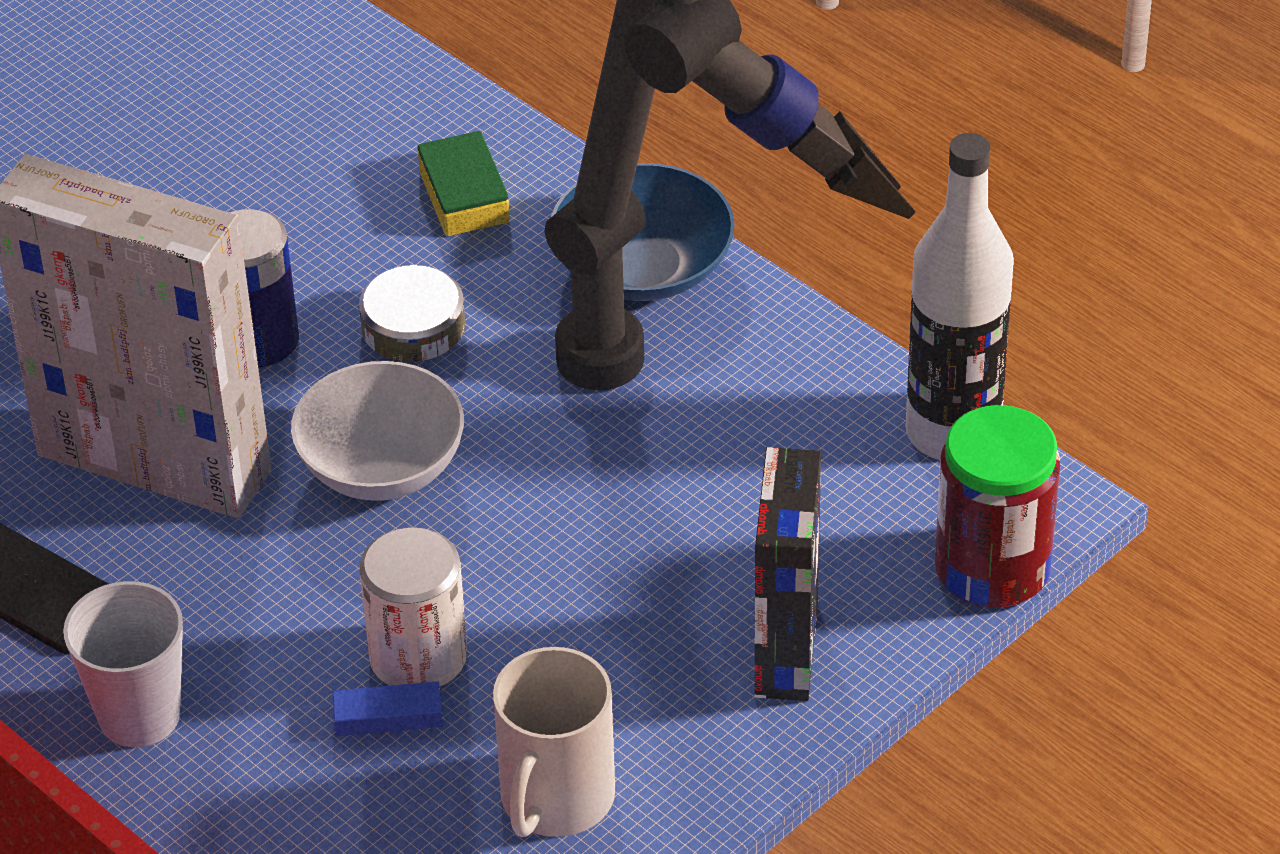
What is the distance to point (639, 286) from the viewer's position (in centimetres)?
311.8

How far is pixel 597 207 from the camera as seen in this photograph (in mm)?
2904

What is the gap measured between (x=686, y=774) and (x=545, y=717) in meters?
0.112

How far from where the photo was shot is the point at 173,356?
284.2 centimetres

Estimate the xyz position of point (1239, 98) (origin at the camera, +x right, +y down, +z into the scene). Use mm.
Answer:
(707, -387, 4452)

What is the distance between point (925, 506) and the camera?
2949 millimetres

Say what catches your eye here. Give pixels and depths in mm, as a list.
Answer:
- cup (129,659): 2818 mm
- jar (997,506): 2786 mm

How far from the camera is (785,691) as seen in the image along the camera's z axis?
2810 millimetres

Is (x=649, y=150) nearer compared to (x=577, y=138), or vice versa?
(x=577, y=138)

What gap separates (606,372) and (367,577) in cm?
34.8

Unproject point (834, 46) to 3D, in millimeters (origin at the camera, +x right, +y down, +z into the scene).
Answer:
(233, -456, 4530)

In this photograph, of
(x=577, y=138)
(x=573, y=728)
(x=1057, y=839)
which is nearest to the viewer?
(x=573, y=728)

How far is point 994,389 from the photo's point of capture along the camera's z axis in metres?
2.938

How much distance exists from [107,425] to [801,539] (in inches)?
23.12

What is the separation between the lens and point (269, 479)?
9.783ft

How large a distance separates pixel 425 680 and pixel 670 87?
0.532 m

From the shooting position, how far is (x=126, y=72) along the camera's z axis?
3322 millimetres
